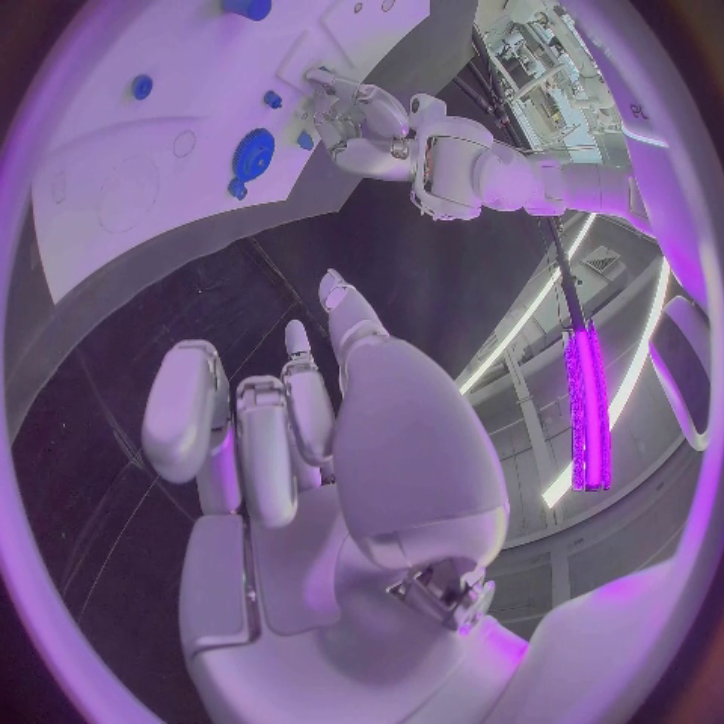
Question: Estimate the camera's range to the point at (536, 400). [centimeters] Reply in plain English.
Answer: The distance between the lens and the point at (536, 400) is 217cm.

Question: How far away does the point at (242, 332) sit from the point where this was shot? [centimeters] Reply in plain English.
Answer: In camera coordinates, the point at (242, 332) has a depth of 81cm.

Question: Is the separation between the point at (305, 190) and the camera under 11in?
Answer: Nope

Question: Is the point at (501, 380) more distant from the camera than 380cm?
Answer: Nope

